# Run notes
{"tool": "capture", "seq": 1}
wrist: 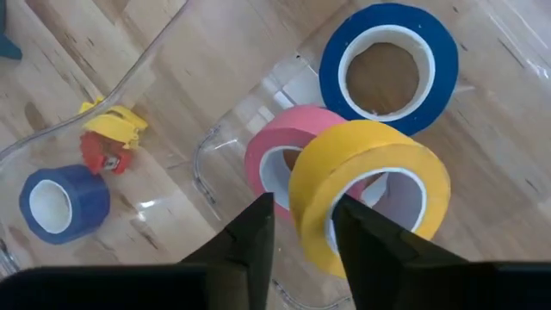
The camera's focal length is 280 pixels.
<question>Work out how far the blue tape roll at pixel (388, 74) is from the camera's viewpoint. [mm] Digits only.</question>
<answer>149</answer>
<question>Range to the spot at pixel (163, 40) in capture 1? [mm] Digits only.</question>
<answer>186</answer>
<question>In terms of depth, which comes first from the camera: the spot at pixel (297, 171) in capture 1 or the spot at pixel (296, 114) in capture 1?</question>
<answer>spot at pixel (297, 171) in capture 1</answer>
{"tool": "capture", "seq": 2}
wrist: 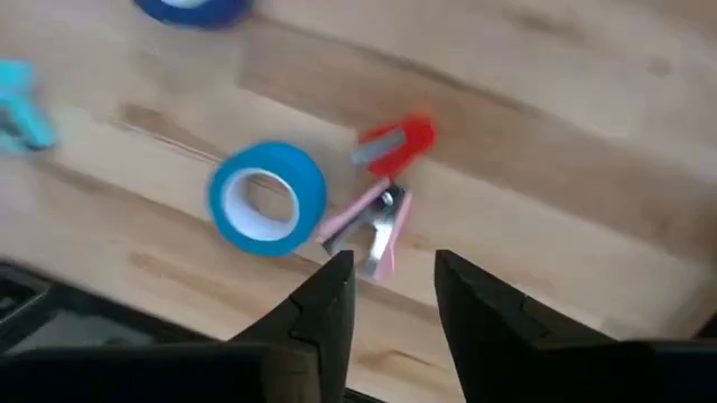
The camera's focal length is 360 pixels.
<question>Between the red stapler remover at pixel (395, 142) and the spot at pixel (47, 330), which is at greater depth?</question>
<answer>spot at pixel (47, 330)</answer>
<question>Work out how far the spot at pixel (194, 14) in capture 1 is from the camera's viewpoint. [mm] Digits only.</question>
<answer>177</answer>
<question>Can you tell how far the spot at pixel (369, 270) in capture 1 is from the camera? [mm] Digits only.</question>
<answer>73</answer>
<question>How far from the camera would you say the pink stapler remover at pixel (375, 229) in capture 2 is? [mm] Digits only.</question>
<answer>211</answer>
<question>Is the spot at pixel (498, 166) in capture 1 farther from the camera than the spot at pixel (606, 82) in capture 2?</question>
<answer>No</answer>
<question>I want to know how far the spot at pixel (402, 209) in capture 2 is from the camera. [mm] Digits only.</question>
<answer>204</answer>
